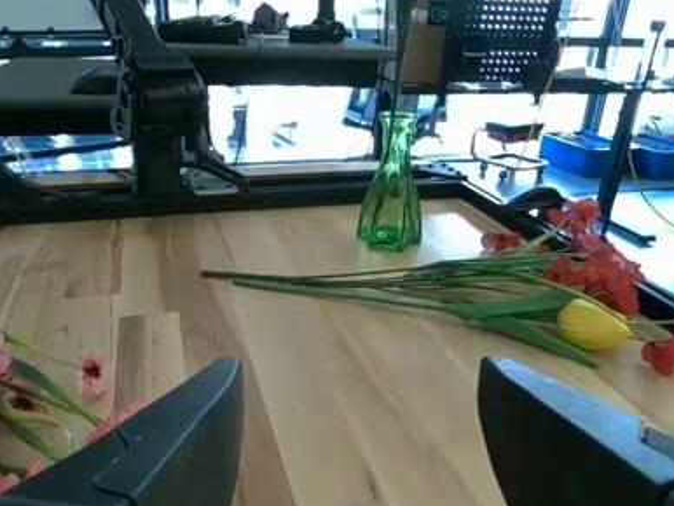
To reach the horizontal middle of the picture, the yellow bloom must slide left.
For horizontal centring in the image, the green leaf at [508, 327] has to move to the left.
